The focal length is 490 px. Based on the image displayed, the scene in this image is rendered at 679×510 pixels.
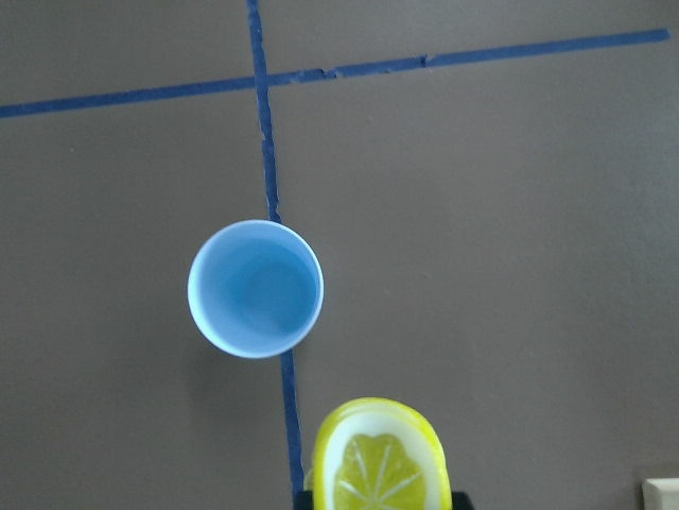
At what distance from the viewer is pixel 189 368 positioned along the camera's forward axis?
0.350m

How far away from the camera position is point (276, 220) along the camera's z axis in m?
0.365

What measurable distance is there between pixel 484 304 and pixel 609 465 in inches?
5.49

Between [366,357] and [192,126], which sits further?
[192,126]

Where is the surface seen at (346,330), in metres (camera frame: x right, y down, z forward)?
(0.004, 0.056, 0.353)

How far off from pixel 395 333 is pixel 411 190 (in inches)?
4.17

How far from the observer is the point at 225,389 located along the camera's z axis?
34.7cm

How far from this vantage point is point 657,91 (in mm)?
376

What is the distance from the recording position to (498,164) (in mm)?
369

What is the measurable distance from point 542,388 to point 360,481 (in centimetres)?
25.2

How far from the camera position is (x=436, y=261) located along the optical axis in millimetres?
360

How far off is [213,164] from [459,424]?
10.26 inches

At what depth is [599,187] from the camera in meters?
0.366

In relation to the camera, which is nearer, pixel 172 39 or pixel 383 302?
pixel 383 302

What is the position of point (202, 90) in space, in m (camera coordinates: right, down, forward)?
(-0.107, -0.125, 0.378)

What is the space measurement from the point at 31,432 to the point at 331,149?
0.971 feet

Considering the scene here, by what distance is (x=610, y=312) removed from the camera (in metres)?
0.354

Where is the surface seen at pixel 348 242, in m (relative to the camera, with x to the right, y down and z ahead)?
(0.006, -0.008, 0.362)

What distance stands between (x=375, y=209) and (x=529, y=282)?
0.125m

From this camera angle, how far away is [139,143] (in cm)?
37.3
